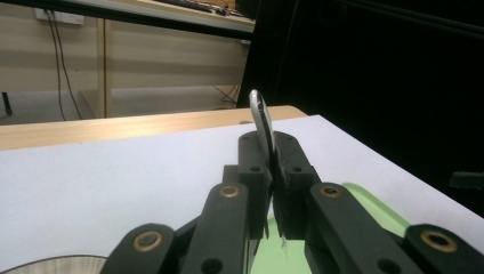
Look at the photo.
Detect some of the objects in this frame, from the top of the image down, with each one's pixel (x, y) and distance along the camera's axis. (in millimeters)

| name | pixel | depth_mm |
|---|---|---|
| white power socket | [70, 18] | 1094 |
| green plastic tray | [274, 255] | 290 |

